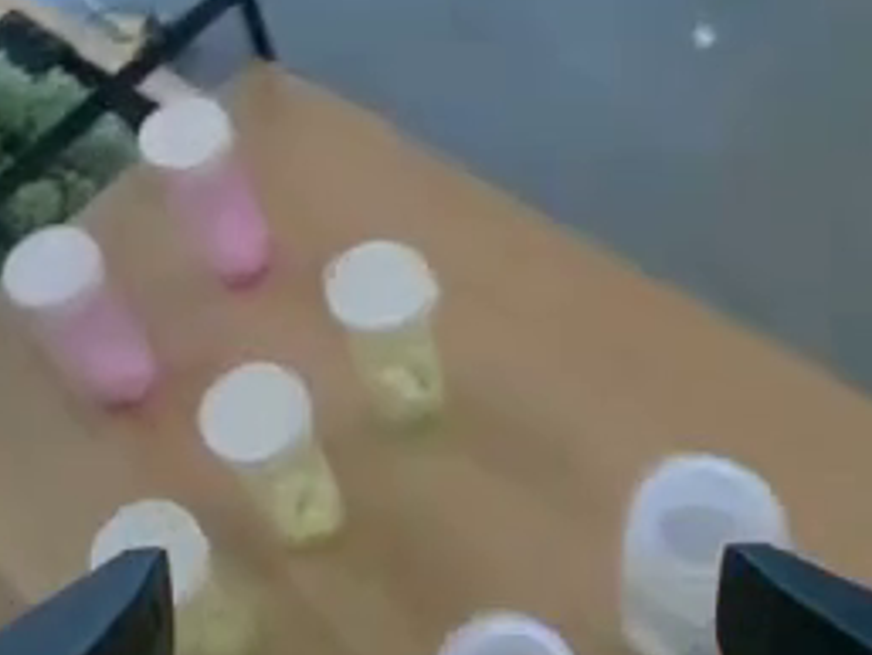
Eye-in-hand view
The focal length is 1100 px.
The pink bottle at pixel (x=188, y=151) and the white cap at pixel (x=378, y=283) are 3.0 inches apart.
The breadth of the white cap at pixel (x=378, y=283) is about 1.0 inches.
